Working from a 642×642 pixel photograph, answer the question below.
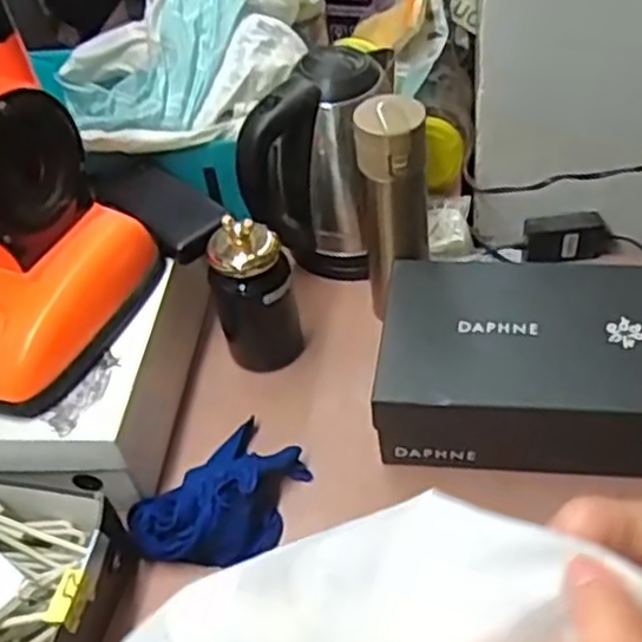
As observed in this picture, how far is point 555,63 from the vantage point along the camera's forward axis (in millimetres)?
774

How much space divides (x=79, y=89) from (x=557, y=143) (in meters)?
0.527

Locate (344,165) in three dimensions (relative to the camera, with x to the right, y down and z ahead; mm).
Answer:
(26, -161, 864)

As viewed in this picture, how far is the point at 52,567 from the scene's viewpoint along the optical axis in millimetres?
670

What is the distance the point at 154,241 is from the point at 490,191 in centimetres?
35.0

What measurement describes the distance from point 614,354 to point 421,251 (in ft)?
0.702

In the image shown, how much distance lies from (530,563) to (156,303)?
1.933 ft

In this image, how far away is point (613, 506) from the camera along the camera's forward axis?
25.6cm

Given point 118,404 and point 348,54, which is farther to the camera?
point 348,54

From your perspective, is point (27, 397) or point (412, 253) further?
point (412, 253)

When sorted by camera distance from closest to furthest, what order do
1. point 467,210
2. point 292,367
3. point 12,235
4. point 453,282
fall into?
1. point 12,235
2. point 453,282
3. point 292,367
4. point 467,210

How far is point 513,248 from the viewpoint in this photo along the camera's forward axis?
2.966 feet

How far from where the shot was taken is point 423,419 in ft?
2.260

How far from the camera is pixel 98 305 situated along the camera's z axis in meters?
0.712

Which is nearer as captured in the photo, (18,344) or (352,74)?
(18,344)

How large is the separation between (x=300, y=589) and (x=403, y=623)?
0.174 feet

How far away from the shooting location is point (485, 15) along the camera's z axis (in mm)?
775

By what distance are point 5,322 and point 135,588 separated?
0.247 metres

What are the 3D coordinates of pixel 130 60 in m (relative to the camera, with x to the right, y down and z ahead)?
(-0.204, -0.280, 0.926)

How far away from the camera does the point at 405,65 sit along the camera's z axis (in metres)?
1.032

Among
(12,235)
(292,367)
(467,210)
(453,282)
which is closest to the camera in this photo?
(12,235)

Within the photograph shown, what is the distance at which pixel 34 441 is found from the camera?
67.4 cm

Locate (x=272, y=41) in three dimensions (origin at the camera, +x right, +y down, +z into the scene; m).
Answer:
(-0.049, -0.291, 0.884)
